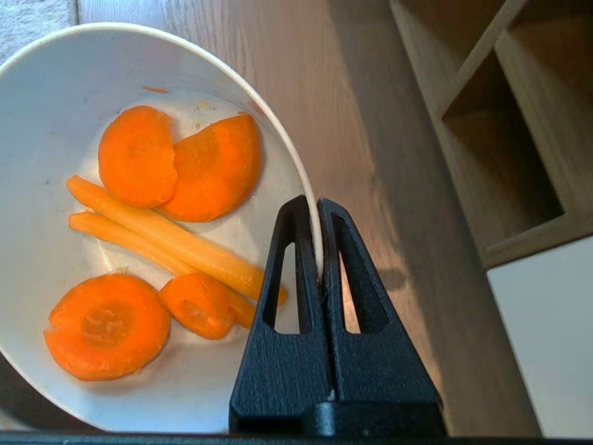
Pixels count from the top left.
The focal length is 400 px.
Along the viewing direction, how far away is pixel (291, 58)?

66.1 cm

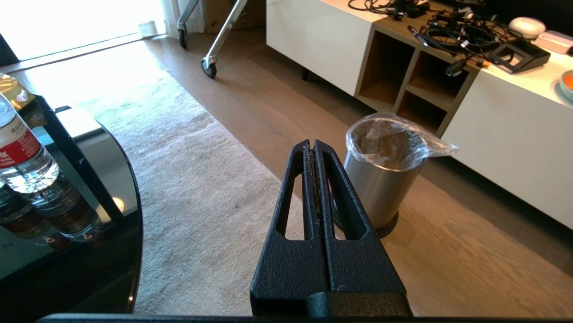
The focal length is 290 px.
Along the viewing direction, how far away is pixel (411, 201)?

100.1 cm

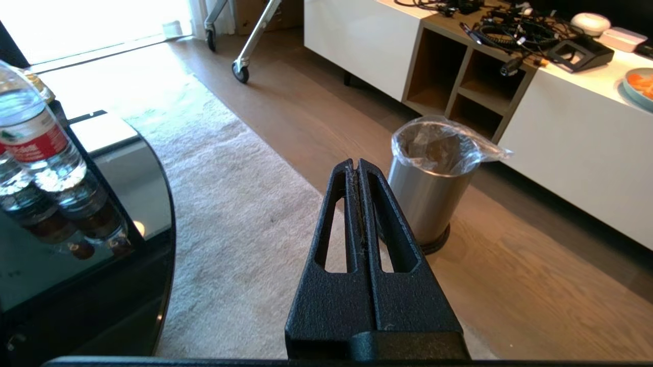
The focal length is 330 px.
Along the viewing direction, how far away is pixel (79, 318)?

34.4 cm

